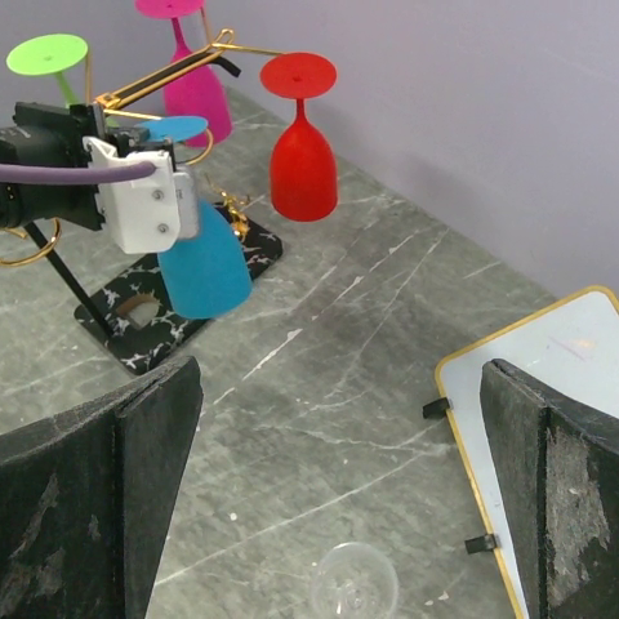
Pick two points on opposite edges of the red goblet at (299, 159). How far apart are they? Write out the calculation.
True span: about 18.0 cm
Opposite edges: (298, 53), (300, 221)
Span in the image = sqrt((300 - 298)^2 + (221 - 53)^2) = 168 px
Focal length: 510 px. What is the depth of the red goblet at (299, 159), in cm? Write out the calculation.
Distance from the camera = focal length * true span / span in the image = 510 * 18.0 / 168 = 54.6 cm
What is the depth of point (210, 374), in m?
0.62
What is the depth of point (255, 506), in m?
0.54
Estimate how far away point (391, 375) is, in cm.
62.1
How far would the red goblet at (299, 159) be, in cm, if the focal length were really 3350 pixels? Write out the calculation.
Distance from the camera = focal length * true span / span in the image = 3350 * 18.0 / 168 = 358.9 cm
